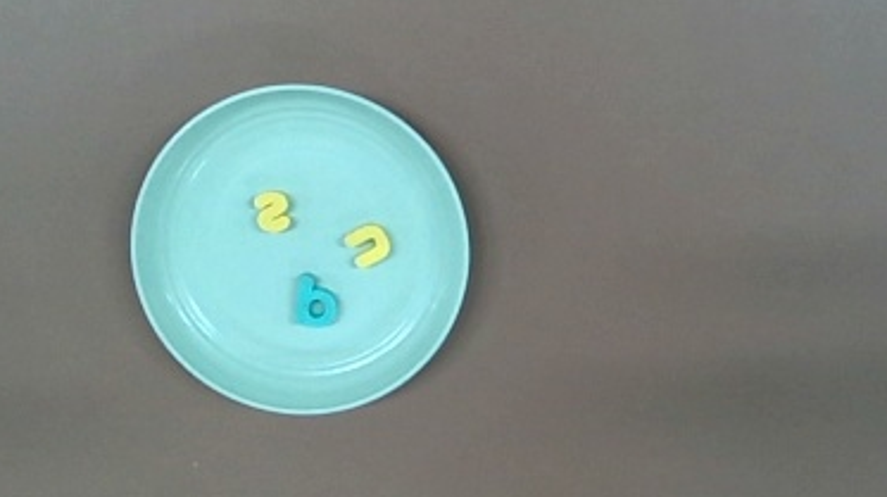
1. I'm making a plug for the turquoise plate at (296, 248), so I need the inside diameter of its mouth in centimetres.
19
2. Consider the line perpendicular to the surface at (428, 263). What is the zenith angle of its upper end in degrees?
18
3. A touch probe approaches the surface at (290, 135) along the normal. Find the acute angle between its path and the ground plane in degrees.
80
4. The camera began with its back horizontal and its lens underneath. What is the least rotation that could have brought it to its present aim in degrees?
12
